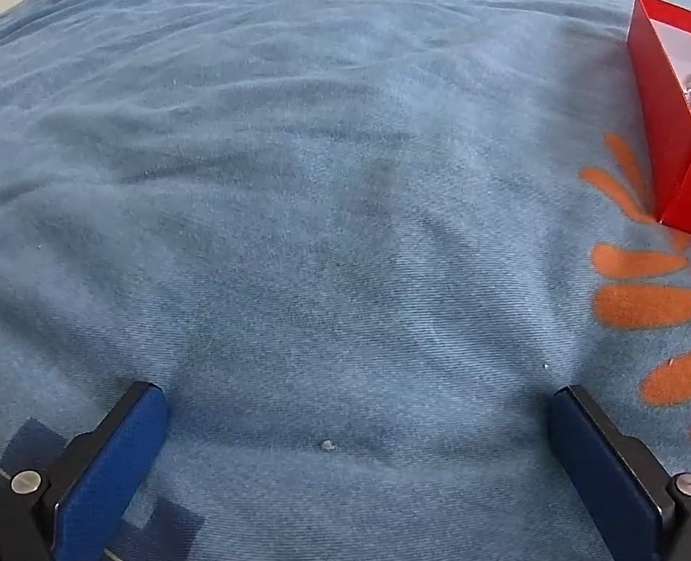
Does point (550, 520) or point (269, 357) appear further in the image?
point (269, 357)

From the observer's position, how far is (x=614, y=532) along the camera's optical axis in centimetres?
6.3

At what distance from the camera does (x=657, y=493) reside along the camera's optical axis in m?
0.057

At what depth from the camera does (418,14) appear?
8.77 inches

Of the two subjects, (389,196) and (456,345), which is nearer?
(456,345)

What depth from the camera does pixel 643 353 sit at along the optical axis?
94mm

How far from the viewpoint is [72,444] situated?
0.074 metres

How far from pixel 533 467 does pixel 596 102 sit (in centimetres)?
16.0

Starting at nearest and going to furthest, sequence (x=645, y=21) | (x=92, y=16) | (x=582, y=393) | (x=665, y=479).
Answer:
(x=665, y=479) → (x=582, y=393) → (x=645, y=21) → (x=92, y=16)

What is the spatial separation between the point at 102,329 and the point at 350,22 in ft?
0.647

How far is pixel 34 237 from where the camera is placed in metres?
0.136

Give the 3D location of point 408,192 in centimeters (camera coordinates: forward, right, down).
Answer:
(12.8, 1.8, -2.6)

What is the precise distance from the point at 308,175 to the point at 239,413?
2.98 inches

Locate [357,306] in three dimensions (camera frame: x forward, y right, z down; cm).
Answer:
(10.8, 0.3, 0.6)

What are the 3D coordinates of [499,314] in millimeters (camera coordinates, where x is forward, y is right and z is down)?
(104, 37, 9)

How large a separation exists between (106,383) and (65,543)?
0.168ft

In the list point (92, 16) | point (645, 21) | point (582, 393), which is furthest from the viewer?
point (92, 16)

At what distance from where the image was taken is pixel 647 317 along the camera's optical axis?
10.0 cm

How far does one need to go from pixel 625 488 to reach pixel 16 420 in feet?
0.468

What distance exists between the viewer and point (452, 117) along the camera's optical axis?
0.149 metres

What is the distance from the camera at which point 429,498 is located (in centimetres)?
8.2

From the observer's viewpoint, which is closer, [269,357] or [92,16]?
[269,357]

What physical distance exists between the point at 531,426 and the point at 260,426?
0.059 metres
